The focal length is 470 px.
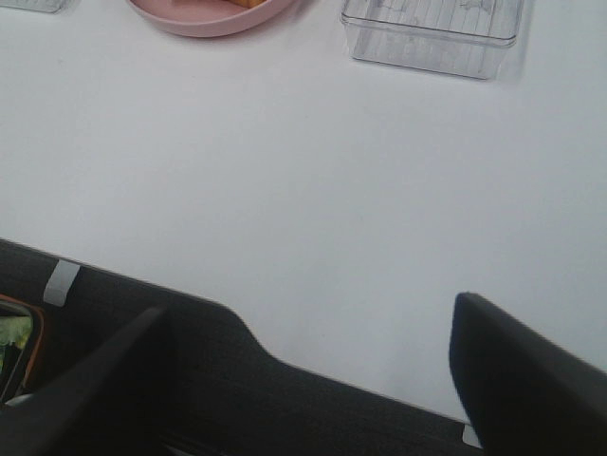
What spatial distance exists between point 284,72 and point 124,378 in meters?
0.362

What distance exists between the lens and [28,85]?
0.442m

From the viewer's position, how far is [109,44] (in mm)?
452

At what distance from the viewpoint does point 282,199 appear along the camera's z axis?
0.364 m

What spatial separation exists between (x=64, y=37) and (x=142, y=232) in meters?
0.233

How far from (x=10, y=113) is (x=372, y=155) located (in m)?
0.326

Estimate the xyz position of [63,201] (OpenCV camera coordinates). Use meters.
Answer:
(-0.194, -0.008, 0.386)

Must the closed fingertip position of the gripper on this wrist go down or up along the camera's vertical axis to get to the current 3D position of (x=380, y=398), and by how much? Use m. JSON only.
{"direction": "down", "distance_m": 0.080}

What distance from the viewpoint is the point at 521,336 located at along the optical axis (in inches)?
3.76

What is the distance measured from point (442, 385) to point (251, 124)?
24.3 cm

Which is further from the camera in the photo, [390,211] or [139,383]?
[390,211]

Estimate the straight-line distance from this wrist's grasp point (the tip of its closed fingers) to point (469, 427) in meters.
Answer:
0.213

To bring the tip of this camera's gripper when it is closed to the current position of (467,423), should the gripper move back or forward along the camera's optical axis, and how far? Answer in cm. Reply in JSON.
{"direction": "forward", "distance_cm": 16.6}

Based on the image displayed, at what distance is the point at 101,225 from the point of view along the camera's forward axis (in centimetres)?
37.3

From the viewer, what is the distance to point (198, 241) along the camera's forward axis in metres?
0.358

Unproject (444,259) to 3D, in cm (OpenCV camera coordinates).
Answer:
(9.8, 3.3, 33.0)

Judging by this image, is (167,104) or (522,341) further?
(167,104)

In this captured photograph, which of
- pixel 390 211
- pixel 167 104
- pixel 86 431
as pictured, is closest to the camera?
pixel 86 431

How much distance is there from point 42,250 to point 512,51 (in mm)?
411

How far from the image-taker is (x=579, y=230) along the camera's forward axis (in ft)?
1.077

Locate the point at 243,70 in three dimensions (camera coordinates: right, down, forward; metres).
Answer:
(-0.053, -0.125, 0.422)

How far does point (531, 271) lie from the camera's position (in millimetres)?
320

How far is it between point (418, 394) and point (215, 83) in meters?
0.298

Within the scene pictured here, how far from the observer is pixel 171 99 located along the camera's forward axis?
1.369ft

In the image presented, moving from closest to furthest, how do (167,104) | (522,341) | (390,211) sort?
1. (522,341)
2. (390,211)
3. (167,104)

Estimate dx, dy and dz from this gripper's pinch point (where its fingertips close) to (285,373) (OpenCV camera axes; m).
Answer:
(-0.017, 0.077, 0.223)

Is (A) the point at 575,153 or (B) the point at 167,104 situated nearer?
(A) the point at 575,153
